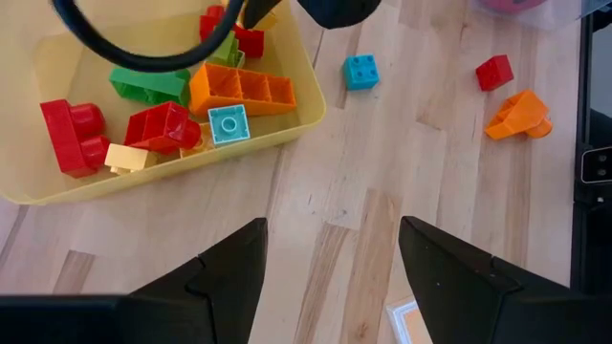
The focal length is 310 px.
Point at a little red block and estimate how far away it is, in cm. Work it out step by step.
Location: (493, 71)
Endpoints: (488, 60), (500, 86)
Size in pixels = √((500 − 488)² + (86 − 60)²) = 29 px
Actual size ≈ 3.5 cm
Depth = focal length × actual size ÷ size in pixels = 310 × 3.5 ÷ 29 = 37.4 cm
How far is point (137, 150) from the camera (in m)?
0.271
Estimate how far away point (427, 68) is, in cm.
38.6
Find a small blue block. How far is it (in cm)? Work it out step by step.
Location: (361, 71)
Endpoints: (342, 73), (378, 71)
Size in pixels = √((378 − 342)² + (73 − 71)²) = 36 px
Actual size ≈ 3.9 cm
Depth = focal length × actual size ÷ size in pixels = 310 × 3.9 ÷ 36 = 33.6 cm
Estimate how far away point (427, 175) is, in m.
0.360
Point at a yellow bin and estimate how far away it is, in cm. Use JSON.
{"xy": [178, 164], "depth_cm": 27.3}
